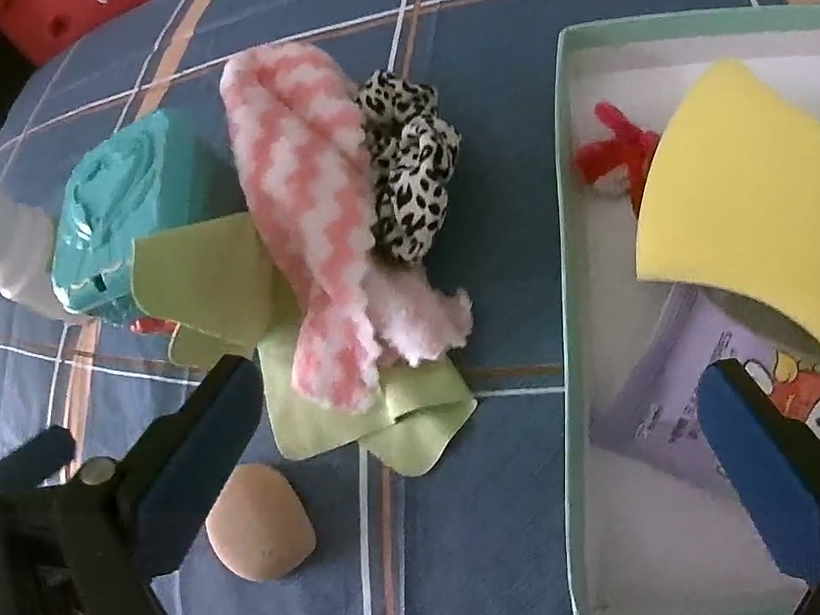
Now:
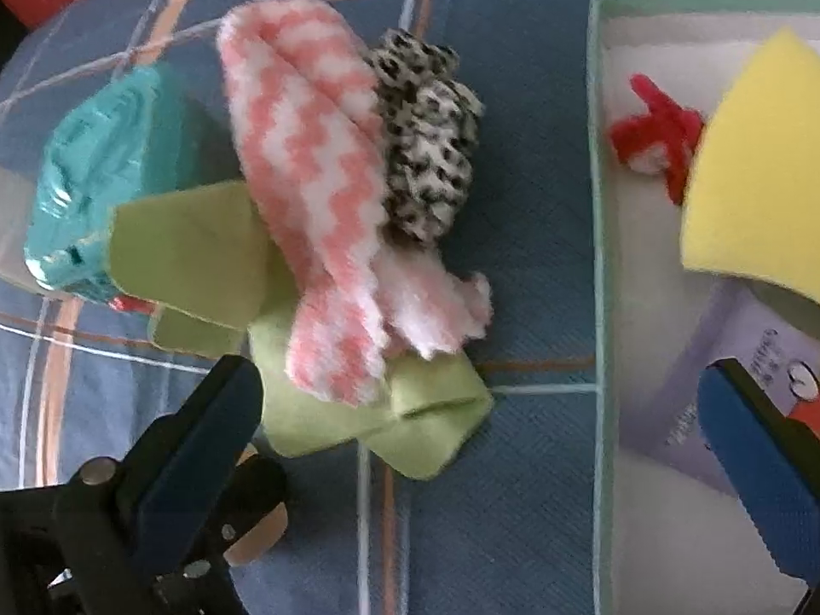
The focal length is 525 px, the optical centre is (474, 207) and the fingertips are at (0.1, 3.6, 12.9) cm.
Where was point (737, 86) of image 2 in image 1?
[681, 113]
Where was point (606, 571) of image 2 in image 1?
[581, 557]
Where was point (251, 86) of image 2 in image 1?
[252, 129]
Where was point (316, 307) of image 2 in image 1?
[316, 324]
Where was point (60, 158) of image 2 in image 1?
[80, 195]
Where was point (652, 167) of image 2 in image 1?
[616, 187]
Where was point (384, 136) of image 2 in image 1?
[372, 168]
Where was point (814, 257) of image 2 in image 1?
[762, 264]
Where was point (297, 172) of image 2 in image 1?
[296, 204]
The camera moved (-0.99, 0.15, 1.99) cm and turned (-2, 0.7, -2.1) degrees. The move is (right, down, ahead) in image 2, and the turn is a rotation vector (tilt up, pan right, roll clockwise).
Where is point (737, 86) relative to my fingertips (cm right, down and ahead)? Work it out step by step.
Match in image 1: (681, 113)
Lens distortion: too large to triangulate
Depth by eye ≈ 12.9 cm
Right of the camera ≈ 7.2 cm
Down from the camera ≈ -3.3 cm
Offset = (right, down, depth) - fingertips = (7.2, -3.3, 12.9) - (0.1, 3.6, 12.9) = (7.1, -6.9, 0.0) cm
Between the fingers? no
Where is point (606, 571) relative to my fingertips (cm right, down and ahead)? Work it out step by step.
Match in image 1: (581, 557)
Lens distortion: too large to triangulate
Depth by eye ≈ 11.4 cm
Right of the camera ≈ 3.6 cm
Down from the camera ≈ 9.9 cm
Offset = (right, down, depth) - fingertips = (3.6, 9.9, 11.4) - (0.1, 3.6, 12.9) = (3.5, 6.3, -1.5) cm
Between the fingers? no
